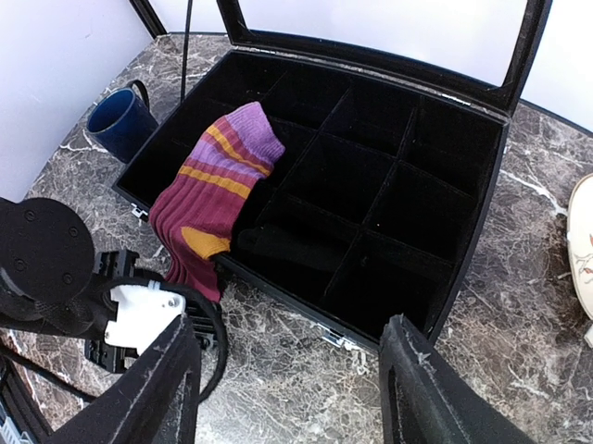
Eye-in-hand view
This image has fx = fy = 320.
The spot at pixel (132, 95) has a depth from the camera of 400 millimetres.
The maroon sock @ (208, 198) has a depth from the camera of 303 millimetres.
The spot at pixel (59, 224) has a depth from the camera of 146 millimetres.
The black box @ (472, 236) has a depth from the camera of 220 millimetres.
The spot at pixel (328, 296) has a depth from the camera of 248 millimetres.
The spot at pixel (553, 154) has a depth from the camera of 312 millimetres.
